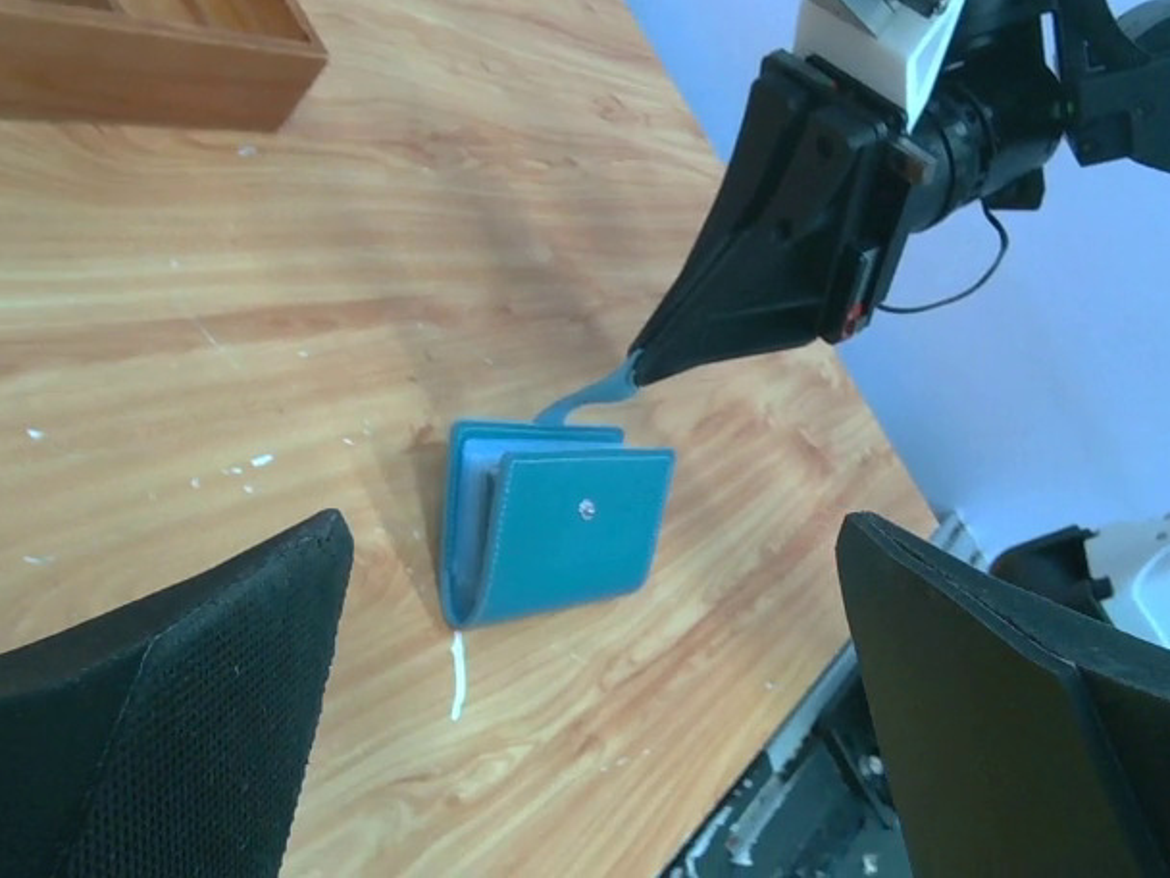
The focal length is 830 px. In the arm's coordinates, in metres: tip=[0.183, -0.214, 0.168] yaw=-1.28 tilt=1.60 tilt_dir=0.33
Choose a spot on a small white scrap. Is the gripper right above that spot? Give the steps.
Small white scrap: pixel (457, 645)
Spot straight below the gripper: (220, 764)
Offset right in the picture ≈ 0.073 m
Offset up in the picture ≈ 0.065 m
Picture right, in the arm's axes = (cos(yaw), sin(yaw)) = (cos(-1.28), sin(-1.28)) = (0.287, -0.958)
Picture up, in the arm's axes = (-sin(yaw), cos(yaw)) = (0.958, 0.287)
Move = offset right * picture right + offset up * picture up = 0.073 * (0.287, -0.958) + 0.065 * (0.958, 0.287) = (0.083, -0.051) m
New position = tip + move = (0.183, -0.214) + (0.083, -0.051) = (0.266, -0.265) m
Distance to move = sqrt(0.083^2 + (-0.051)^2) = 0.097 m
Lined up (within 0.02 m)? 0.097 >= 0.02, so no
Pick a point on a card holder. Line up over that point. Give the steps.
Card holder: pixel (553, 497)
Spot straight below the gripper: (220, 764)
Offset right in the picture ≈ 0.077 m
Offset up in the picture ≈ 0.111 m
Picture right, in the arm's axes = (cos(yaw), sin(yaw)) = (cos(-1.28), sin(-1.28)) = (0.287, -0.958)
Picture up, in the arm's axes = (-sin(yaw), cos(yaw)) = (0.958, 0.287)
Move = offset right * picture right + offset up * picture up = 0.077 * (0.287, -0.958) + 0.111 * (0.958, 0.287) = (0.128, -0.042) m
New position = tip + move = (0.183, -0.214) + (0.128, -0.042) = (0.311, -0.256) m
Distance to move = sqrt(0.128^2 + (-0.042)^2) = 0.135 m
Already lined up (within 0.02 m)? 0.135 >= 0.02, so no
